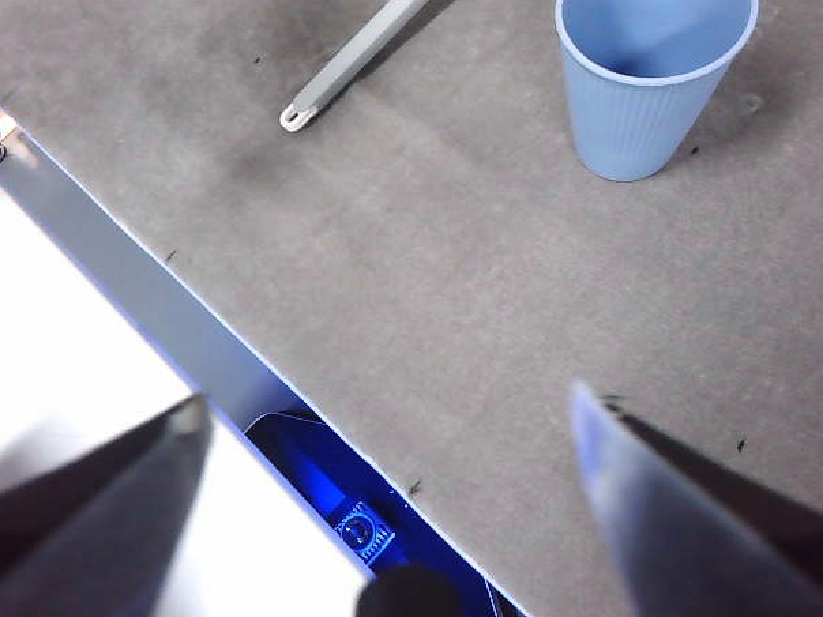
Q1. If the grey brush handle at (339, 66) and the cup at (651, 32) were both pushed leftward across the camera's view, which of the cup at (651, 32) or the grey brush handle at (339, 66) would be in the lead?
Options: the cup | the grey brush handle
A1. the grey brush handle

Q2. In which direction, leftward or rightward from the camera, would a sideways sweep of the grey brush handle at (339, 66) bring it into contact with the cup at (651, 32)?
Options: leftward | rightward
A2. rightward

